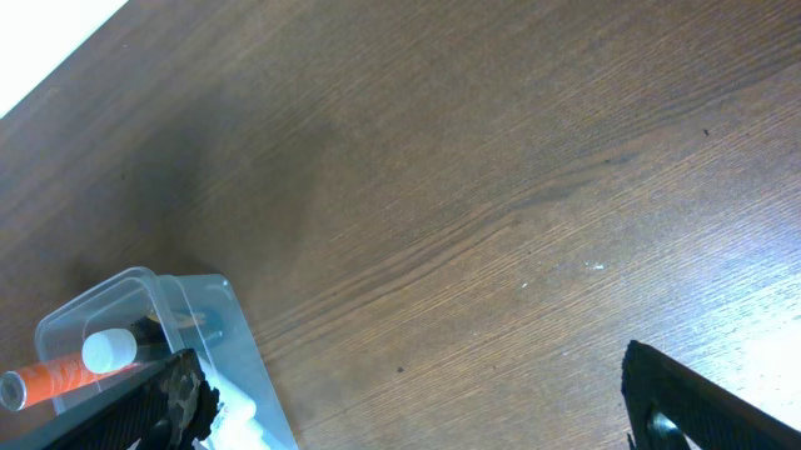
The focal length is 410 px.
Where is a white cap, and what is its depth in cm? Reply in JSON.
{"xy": [109, 345], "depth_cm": 29.1}
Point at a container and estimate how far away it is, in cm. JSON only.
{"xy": [190, 301], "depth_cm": 33.3}
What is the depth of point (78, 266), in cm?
45.3
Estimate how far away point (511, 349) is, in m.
0.33
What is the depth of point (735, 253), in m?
0.29
